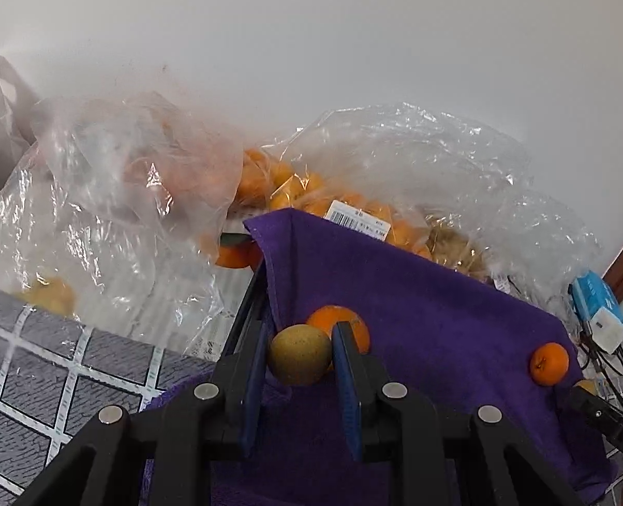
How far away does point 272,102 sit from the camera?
316 mm

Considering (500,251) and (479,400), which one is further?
(500,251)

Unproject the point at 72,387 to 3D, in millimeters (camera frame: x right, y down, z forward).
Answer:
(-119, 68, 115)

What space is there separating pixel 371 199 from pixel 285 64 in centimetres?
16.8

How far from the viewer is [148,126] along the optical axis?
199 mm

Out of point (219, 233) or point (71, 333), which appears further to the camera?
point (219, 233)

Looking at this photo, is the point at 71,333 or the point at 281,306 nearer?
the point at 71,333

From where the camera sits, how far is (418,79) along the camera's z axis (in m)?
0.298

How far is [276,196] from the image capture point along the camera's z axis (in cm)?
27.9

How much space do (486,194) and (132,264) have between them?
358 mm

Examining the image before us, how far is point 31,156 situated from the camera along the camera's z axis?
0.146m

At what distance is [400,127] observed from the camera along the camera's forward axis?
0.876 feet

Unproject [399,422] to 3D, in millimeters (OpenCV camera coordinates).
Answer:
(22, 42, 69)

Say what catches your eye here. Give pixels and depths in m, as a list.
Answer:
- plain white wall (303, 19): 0.262 m

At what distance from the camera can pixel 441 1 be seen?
240mm

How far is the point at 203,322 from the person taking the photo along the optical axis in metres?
0.161

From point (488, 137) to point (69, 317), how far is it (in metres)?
0.360
